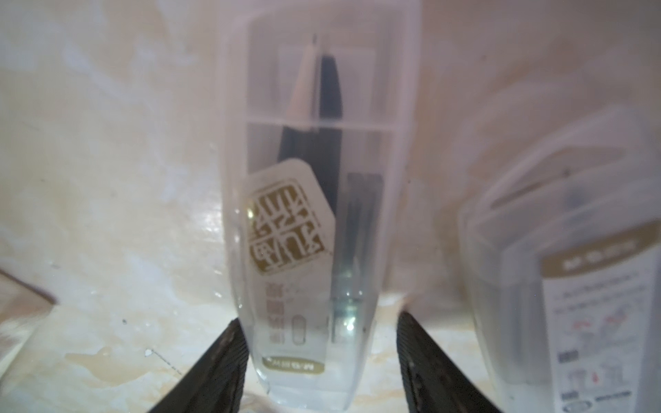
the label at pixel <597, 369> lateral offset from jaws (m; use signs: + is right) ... +0.080
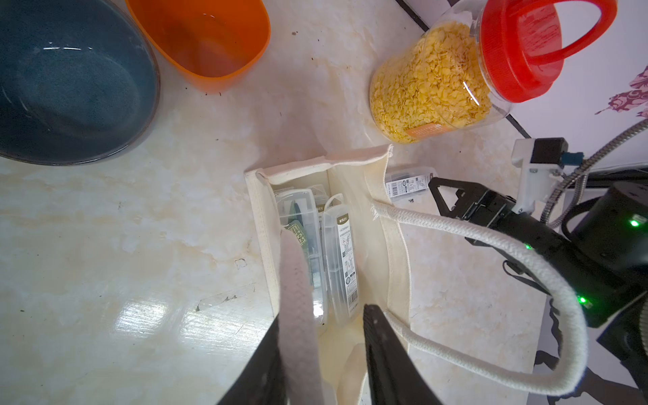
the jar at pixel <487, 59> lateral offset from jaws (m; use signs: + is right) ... +0.158
